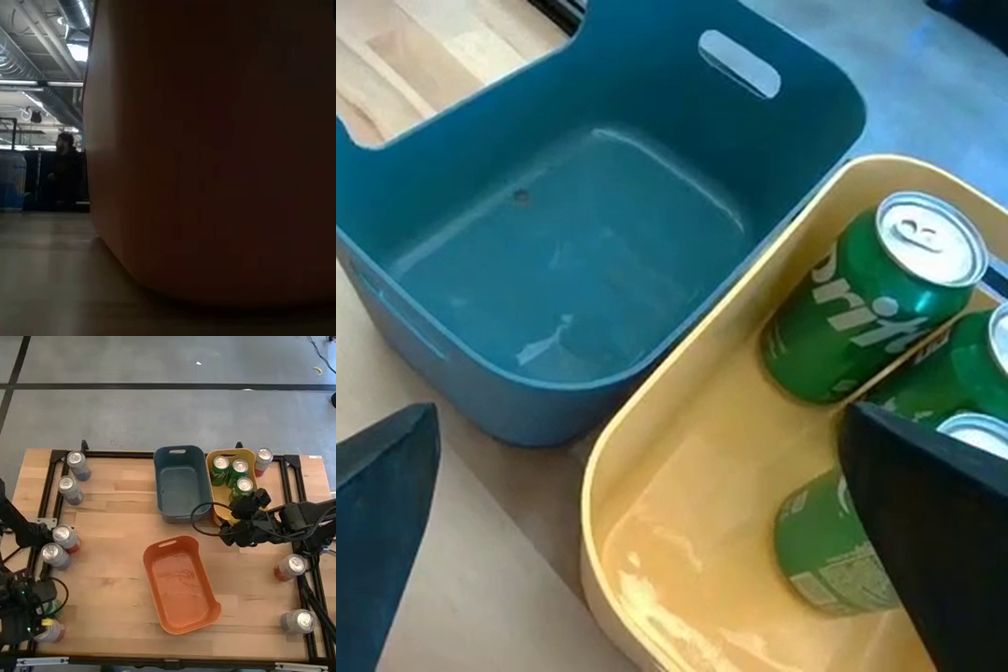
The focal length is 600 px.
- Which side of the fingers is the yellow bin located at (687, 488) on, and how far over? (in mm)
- Right: 41 mm.
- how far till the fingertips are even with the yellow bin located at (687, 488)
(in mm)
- 178 mm.
